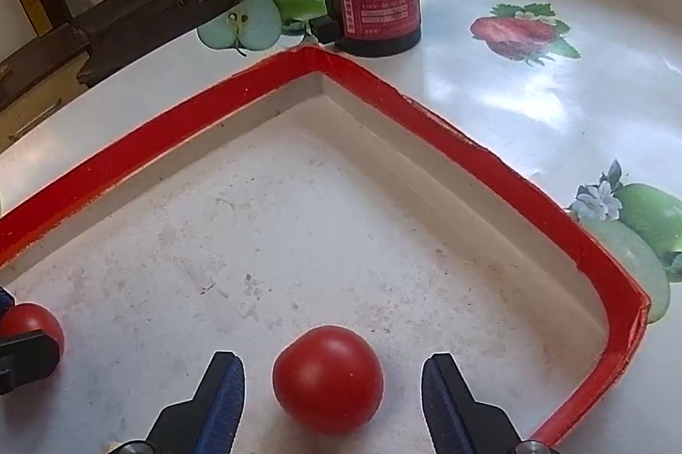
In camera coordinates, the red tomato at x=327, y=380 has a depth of 12.8 cm.
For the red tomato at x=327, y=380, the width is 3.1 cm.
